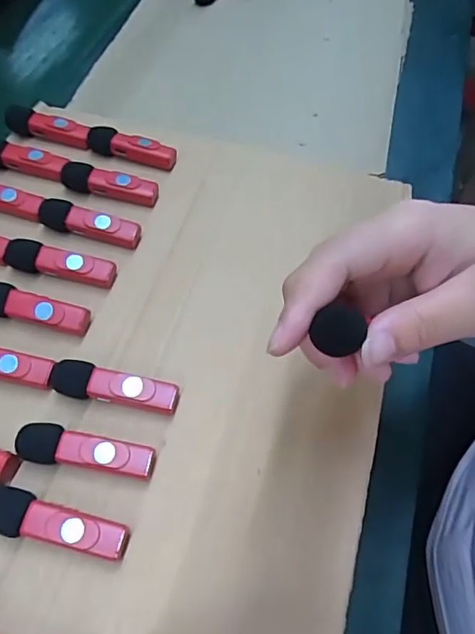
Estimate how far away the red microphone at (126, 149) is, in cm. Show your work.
Opposite edges: (87, 136), (176, 159)
True span across the line of sight ≈ 6.6 cm
Span in pixels = √((176 − 87)² + (159 − 136)²) = 92 px
Focal length ≈ 510 px
Depth = focal length × true span / span in pixels = 510 × 6.6 / 92 = 36.6 cm
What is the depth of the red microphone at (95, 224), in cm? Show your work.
Opposite edges: (38, 210), (141, 236)
True span across the line of sight ≈ 6.8 cm
Span in pixels = √((141 − 38)² + (236 − 210)²) = 106 px
Depth = focal length × true span / span in pixels = 510 × 6.8 / 106 = 32.7 cm
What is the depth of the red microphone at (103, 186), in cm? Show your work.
Opposite edges: (60, 172), (158, 197)
True span across the line of sight ≈ 6.8 cm
Span in pixels = √((158 − 60)² + (197 − 172)²) = 101 px
Depth = focal length × true span / span in pixels = 510 × 6.8 / 101 = 34.3 cm
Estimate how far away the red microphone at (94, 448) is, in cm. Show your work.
Opposite edges: (14, 439), (155, 460)
True span across the line of sight ≈ 6.9 cm
Span in pixels = √((155 − 14)² + (460 − 439)²) = 143 px
Depth = focal length × true span / span in pixels = 510 × 6.9 / 143 = 24.6 cm
